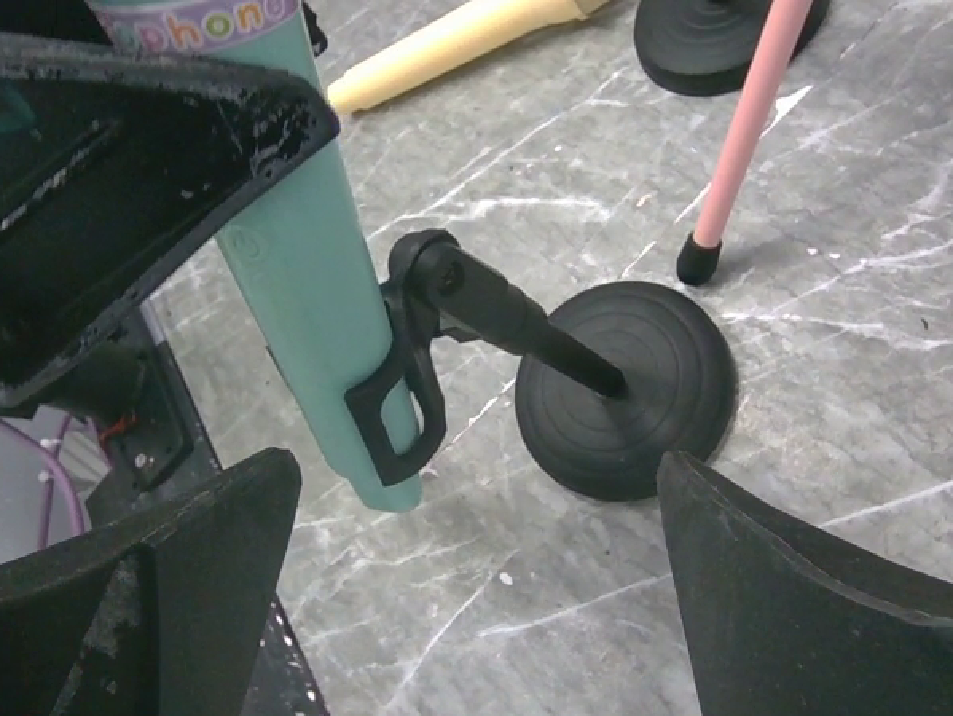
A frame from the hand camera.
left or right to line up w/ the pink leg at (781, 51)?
Right
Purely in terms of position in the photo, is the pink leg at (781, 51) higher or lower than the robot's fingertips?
Higher
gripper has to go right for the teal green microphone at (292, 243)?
No
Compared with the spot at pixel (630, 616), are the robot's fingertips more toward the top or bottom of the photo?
Top
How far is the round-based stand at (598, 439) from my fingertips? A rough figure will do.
209 millimetres
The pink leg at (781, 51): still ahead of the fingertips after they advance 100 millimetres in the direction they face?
Yes
